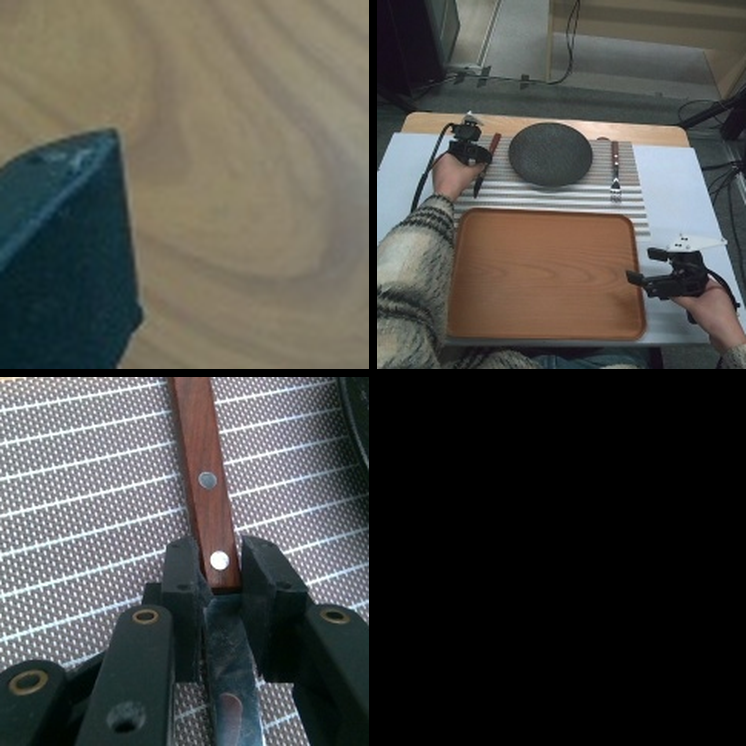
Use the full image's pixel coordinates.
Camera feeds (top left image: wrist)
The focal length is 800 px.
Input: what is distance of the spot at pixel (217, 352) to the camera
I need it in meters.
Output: 0.150 meters
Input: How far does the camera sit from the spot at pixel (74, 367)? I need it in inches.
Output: 3.6 inches
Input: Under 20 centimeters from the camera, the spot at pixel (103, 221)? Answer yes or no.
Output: yes
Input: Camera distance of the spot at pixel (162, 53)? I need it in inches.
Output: 7.6 inches
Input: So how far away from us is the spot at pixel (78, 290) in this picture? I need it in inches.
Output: 3.6 inches
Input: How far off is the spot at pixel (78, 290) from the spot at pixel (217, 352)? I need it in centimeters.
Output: 6.5 centimeters
